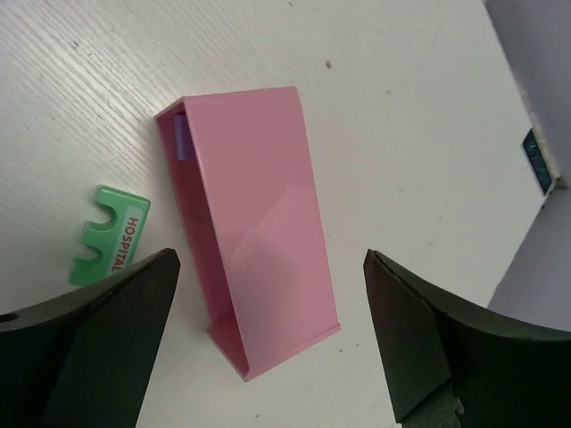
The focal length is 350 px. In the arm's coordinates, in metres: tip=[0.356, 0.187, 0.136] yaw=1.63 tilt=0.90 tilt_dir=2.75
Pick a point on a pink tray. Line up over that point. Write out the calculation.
Pink tray: at (243, 177)
Where the gripper would land: (229, 240)
Gap right in the picture ≈ 0.008 m
Gap up in the picture ≈ 0.035 m
Picture right, in the arm's axes = (cos(yaw), sin(yaw)) = (cos(1.63), sin(1.63)) = (-0.059, 0.998)
Picture up, in the arm's axes = (-sin(yaw), cos(yaw)) = (-0.998, -0.059)
Move = gap right × picture right + gap up × picture up = 0.008 × (-0.059, 0.998) + 0.035 × (-0.998, -0.059) = (-0.035, 0.006) m
Target = tip + move = (0.356, 0.187) + (-0.035, 0.006) = (0.321, 0.193) m
Distance to move = √((-0.035)² + 0.006²) = 0.036 m
Lined up before the move (within 0.02 m)? 0.036 ≥ 0.02, so no
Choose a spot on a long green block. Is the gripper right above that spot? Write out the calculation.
Long green block: at (113, 238)
Where the gripper would land: (229, 240)
Gap right in the picture ≈ -0.055 m
Gap up in the picture ≈ -0.002 m
Picture right, in the arm's axes = (cos(yaw), sin(yaw)) = (cos(1.63), sin(1.63)) = (-0.059, 0.998)
Picture up, in the arm's axes = (-sin(yaw), cos(yaw)) = (-0.998, -0.059)
Move = gap right × picture right + gap up × picture up = -0.055 × (-0.059, 0.998) + (-0.002) × (-0.998, -0.059) = (0.005, -0.055) m
Target = tip + move = (0.356, 0.187) + (0.005, -0.055) = (0.361, 0.132) m
Distance to move = √(0.005² + (-0.055)²) = 0.055 m
Lined up (within 0.02 m)? 0.055 ≥ 0.02, so no
